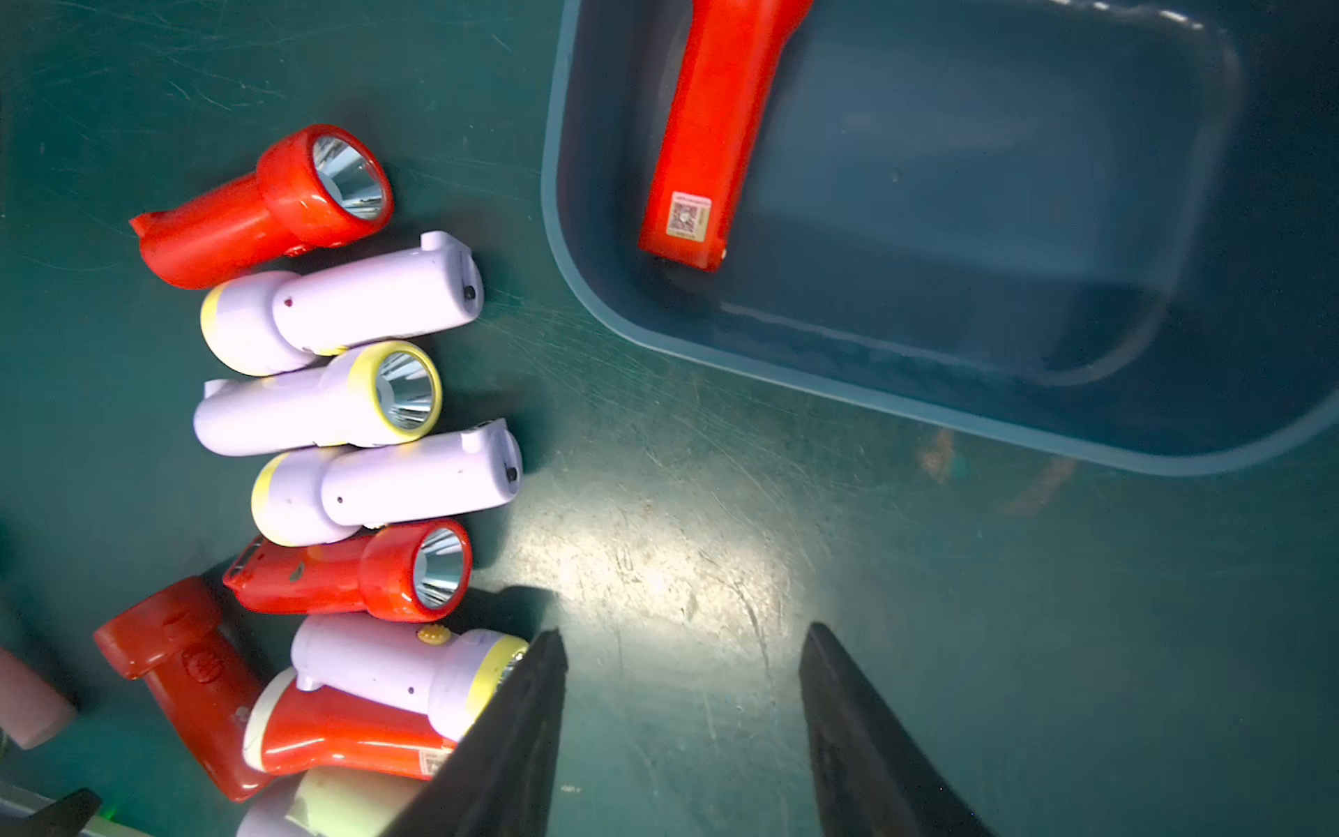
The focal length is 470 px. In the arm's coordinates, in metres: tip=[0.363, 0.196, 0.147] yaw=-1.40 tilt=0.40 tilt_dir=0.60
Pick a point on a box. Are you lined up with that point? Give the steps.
Box: at (978, 181)
Spot straight below the gripper: (717, 486)
Error right in the image: about 0.106 m
Error up in the image: about 0.127 m
Image right, in the arm's axes = (cos(yaw), sin(yaw)) = (cos(-1.40), sin(-1.40)) = (0.170, -0.985)
Image up, in the arm's axes = (-sin(yaw), cos(yaw)) = (0.985, 0.170)
Move = error right * image right + error up * image up = 0.106 * (0.170, -0.985) + 0.127 * (0.985, 0.170) = (0.143, -0.083) m
Target = tip + move = (0.363, 0.196) + (0.143, -0.083) = (0.506, 0.113) m
Distance to move = sqrt(0.143^2 + (-0.083)^2) = 0.165 m
Lined up (within 0.02 m)? 0.165 >= 0.02, so no
